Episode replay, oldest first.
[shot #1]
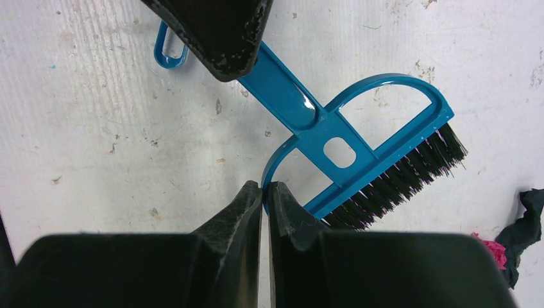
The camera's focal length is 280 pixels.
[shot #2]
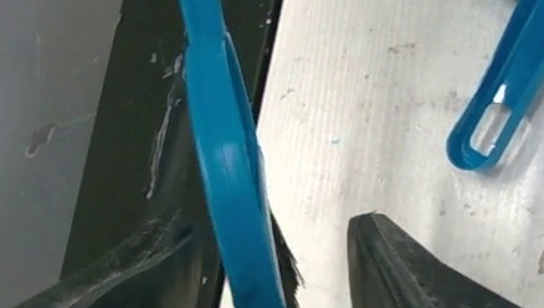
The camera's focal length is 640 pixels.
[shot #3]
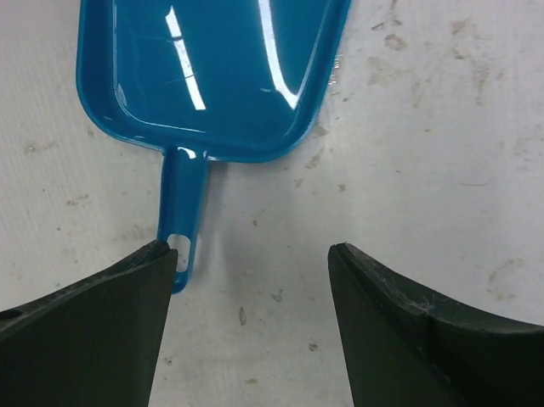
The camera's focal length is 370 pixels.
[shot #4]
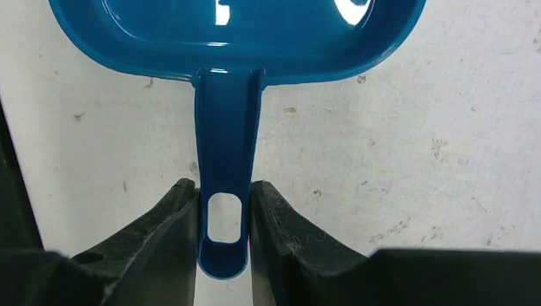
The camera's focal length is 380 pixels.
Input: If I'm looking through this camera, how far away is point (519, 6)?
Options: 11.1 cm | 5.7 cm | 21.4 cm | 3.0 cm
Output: 21.4 cm
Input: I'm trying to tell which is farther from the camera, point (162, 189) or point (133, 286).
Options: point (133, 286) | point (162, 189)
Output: point (162, 189)
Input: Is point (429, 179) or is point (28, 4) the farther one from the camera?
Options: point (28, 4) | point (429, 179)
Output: point (429, 179)
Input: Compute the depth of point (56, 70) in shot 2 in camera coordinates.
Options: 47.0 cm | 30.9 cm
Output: 47.0 cm
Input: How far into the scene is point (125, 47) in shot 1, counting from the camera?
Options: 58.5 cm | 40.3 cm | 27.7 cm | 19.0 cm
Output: 19.0 cm
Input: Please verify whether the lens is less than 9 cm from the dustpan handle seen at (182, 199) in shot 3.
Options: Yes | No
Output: No
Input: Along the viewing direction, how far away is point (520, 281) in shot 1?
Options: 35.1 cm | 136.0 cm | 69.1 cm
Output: 35.1 cm
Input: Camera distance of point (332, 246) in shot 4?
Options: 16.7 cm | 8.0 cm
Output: 8.0 cm
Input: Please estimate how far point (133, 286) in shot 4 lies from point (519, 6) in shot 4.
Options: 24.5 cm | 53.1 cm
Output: 24.5 cm
